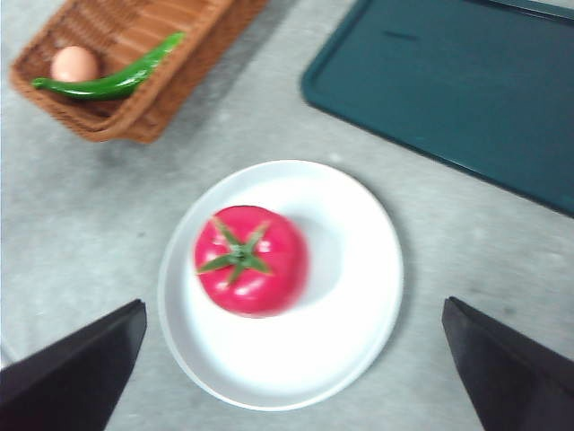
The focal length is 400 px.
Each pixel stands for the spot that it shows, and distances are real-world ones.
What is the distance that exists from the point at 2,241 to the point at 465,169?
44.9 cm

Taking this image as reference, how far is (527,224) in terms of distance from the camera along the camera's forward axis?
27.8cm

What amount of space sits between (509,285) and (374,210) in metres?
0.101

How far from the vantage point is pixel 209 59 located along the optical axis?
41.0cm

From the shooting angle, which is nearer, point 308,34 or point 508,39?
point 508,39

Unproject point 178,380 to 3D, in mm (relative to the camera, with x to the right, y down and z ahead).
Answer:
(-88, 126, 308)

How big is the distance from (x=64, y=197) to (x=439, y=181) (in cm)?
36.3

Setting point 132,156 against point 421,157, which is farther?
point 132,156

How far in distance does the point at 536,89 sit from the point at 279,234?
22.7cm

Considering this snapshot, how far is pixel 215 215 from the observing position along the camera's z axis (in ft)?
0.905

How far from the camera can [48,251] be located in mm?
395

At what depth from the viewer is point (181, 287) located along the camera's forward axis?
32.6cm

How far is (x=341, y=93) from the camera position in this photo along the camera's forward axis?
36.0cm

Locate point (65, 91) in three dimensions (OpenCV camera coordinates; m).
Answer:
(-0.225, -0.122, 0.402)

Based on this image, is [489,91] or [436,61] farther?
[436,61]

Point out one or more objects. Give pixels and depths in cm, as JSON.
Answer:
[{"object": "plate", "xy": [358, 296], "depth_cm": 28.8}, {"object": "tomato", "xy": [251, 260], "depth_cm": 25.4}]

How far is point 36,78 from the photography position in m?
0.402

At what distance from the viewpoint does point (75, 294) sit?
0.366 m
